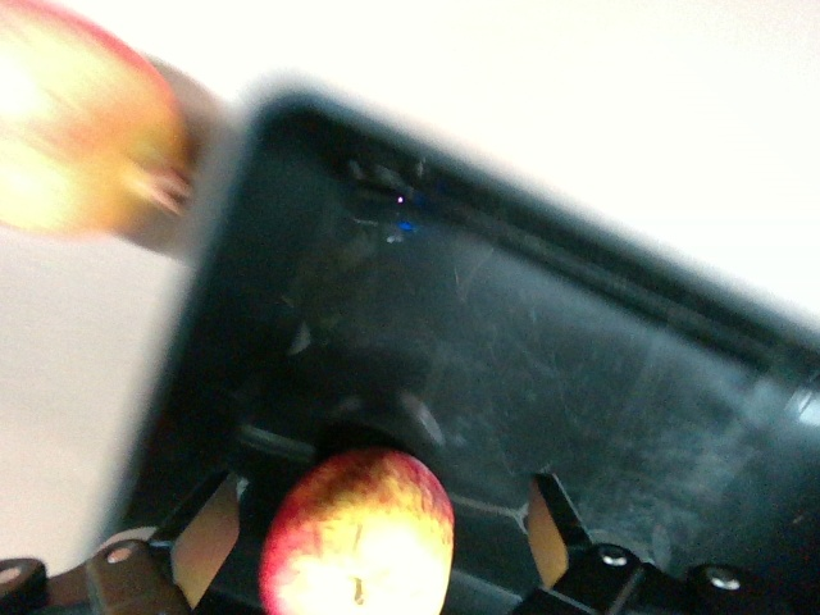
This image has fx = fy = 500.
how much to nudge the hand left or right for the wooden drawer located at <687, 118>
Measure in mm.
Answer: not in frame
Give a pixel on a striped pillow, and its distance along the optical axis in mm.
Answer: not found
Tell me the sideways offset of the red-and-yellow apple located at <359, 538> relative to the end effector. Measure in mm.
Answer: left by 8
